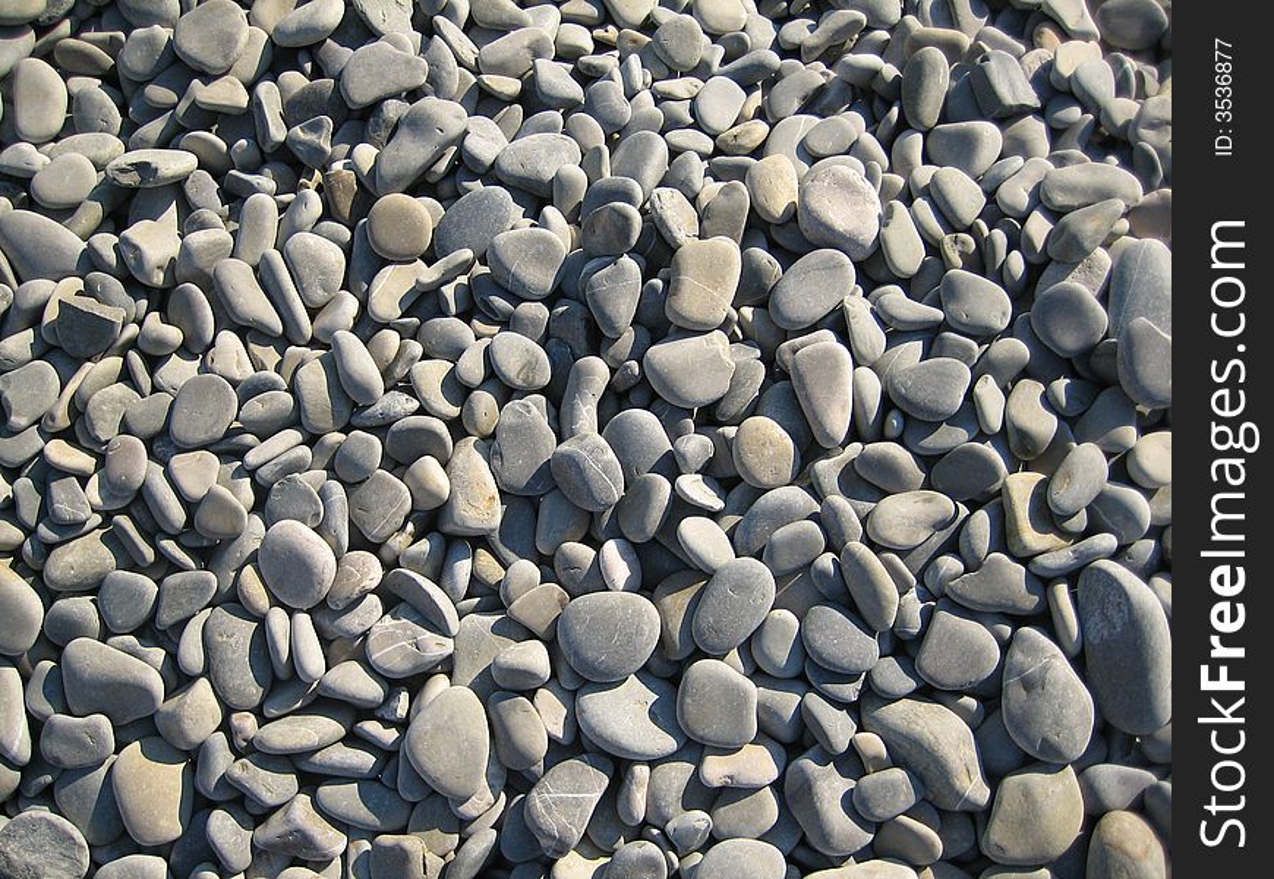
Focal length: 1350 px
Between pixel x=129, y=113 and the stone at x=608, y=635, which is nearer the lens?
the stone at x=608, y=635

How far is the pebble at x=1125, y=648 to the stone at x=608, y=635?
21.0 cm

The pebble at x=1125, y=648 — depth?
54.7 cm

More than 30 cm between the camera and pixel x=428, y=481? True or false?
true

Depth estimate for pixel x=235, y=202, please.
65.7 cm

